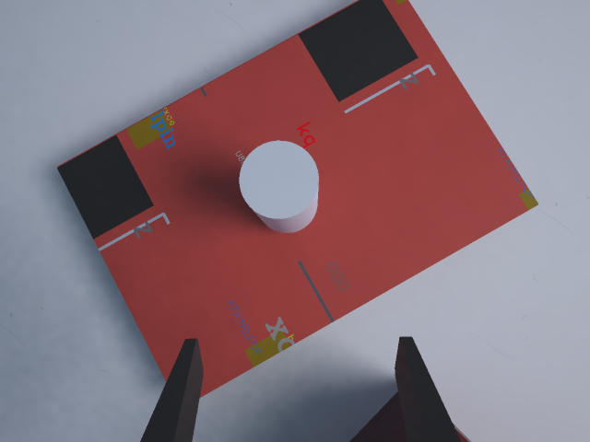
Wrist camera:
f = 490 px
- Estimate the true distance between the cylinder at <280, 185> and the book at <367, 222>.
- 2.7 in or so.
- Is the cylinder at <280, 185> or the book at <367, 222> the nearer one?
- The cylinder is nearer.
- is pixel <373, 138> closer than 4 in to the camera
- Nope
